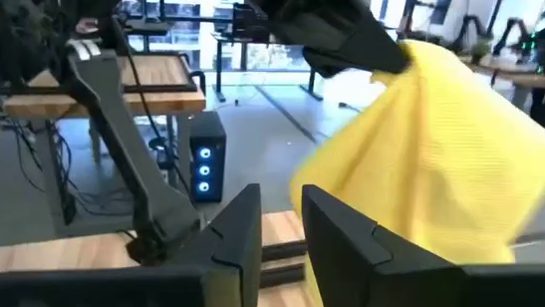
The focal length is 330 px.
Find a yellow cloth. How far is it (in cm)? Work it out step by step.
Pixel: (442, 162)
Opposite edges: (356, 118), (511, 239)
Apparent size = √((511 − 356)² + (239 − 118)²) = 197 px
Actual size ≈ 9.4 cm
Distance from the camera = focal length × actual size ÷ apparent size = 330 × 9.4 ÷ 197 = 15.7 cm
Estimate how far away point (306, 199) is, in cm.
9.9
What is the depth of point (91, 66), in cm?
42.8
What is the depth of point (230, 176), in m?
2.492
